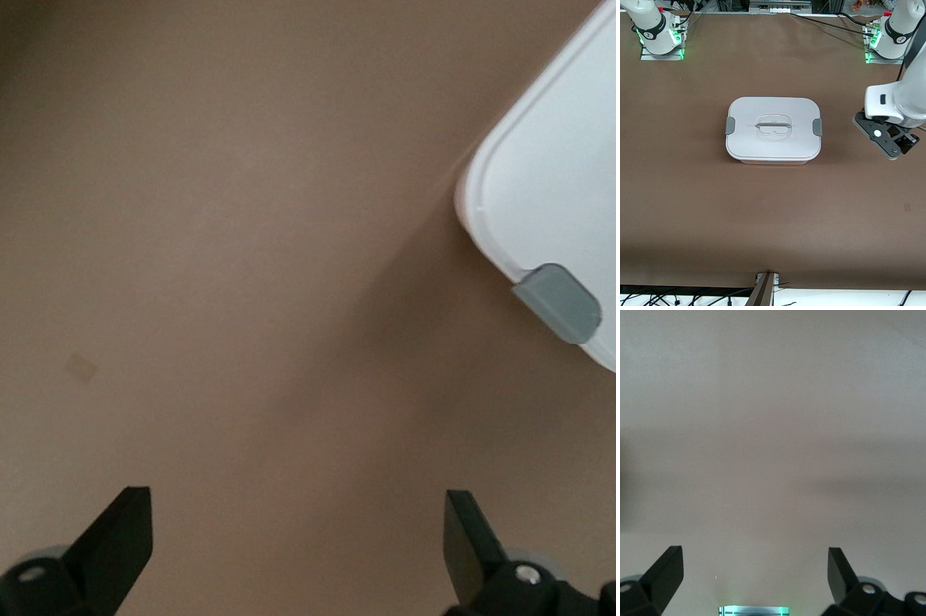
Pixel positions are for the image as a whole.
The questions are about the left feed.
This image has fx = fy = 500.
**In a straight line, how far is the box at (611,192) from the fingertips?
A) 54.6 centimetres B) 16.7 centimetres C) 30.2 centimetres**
C

